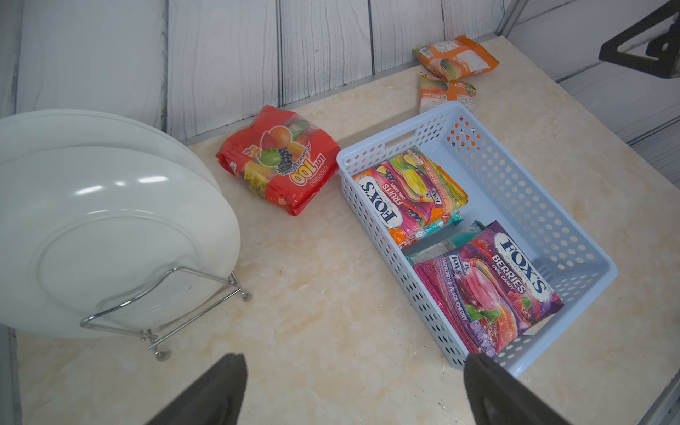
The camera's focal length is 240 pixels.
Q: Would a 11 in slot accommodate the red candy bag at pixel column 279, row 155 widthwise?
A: yep
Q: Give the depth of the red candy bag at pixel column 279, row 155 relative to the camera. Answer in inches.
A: approx. 14.8 in
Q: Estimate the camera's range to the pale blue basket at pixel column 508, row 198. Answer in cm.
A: approx. 39.9 cm
